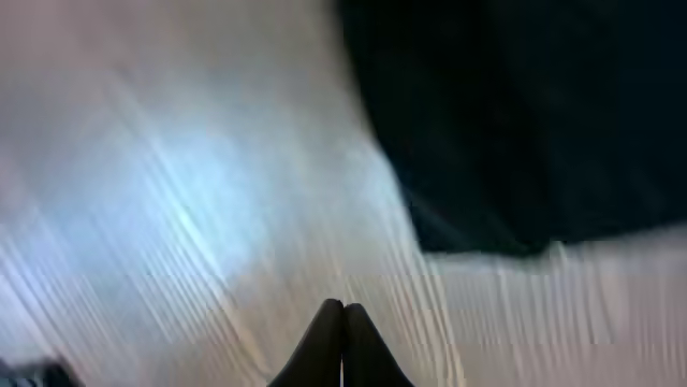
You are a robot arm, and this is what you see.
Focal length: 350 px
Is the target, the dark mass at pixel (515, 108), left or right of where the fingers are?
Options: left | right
right
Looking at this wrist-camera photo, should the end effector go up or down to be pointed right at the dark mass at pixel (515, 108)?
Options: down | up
up
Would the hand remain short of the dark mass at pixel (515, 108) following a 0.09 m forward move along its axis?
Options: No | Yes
Yes
